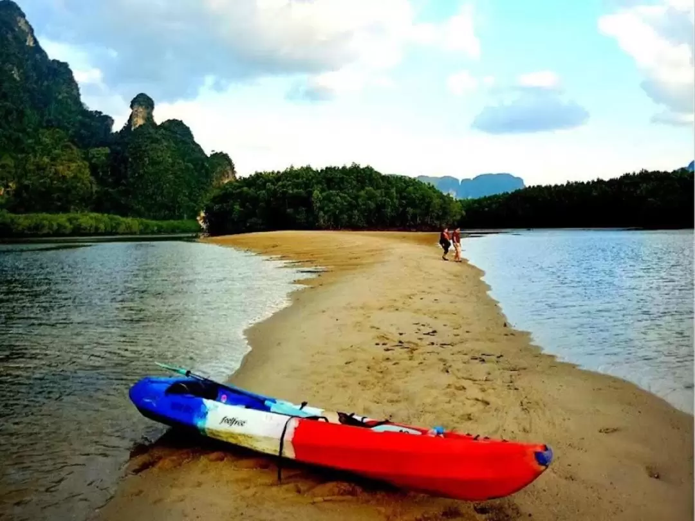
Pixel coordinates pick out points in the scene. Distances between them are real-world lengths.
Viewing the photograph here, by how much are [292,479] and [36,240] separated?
79177 mm

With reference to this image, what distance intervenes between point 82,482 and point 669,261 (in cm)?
3202

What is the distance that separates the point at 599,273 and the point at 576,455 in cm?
2125

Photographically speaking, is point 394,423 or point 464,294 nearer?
point 394,423

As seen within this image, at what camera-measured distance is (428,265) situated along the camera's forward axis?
27156 millimetres

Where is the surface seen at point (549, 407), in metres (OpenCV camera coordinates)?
(2.72, 1.98, 7.58)

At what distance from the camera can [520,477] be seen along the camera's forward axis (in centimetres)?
466

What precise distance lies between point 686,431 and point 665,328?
7136mm

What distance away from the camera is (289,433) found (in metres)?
5.89

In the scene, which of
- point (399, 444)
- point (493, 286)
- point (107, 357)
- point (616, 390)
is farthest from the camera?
point (493, 286)

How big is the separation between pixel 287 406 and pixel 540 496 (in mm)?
2946

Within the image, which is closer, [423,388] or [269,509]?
[269,509]

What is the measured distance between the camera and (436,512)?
515cm

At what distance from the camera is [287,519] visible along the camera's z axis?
16.8 feet

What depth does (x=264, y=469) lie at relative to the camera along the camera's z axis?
6.11m

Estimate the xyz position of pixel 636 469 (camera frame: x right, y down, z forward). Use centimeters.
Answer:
(290, 211, 567)

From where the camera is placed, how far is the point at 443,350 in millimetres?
10711

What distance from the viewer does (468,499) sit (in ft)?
16.4

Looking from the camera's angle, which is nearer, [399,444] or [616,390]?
[399,444]

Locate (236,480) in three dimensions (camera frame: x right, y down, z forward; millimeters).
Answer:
(-1163, 2310, 5902)

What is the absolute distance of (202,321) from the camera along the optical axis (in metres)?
15.7

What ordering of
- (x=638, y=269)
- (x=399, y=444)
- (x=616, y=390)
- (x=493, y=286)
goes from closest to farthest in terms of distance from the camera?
(x=399, y=444) < (x=616, y=390) < (x=493, y=286) < (x=638, y=269)

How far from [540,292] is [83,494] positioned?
1663 cm
